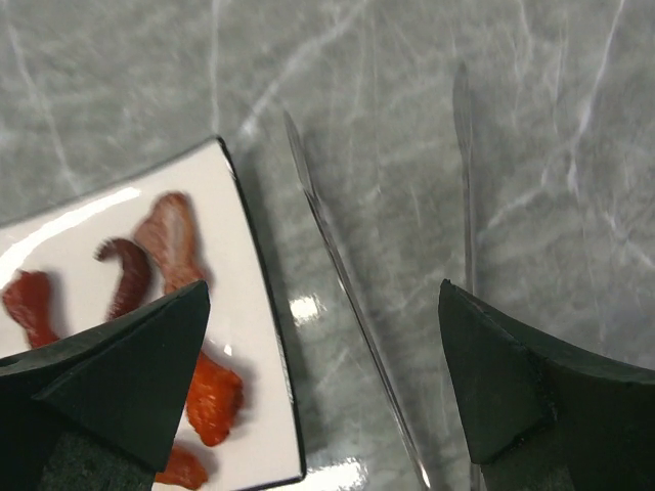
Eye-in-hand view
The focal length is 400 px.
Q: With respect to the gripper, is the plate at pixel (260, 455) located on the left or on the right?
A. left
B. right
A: A
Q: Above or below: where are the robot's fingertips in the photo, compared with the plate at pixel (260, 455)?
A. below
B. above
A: B
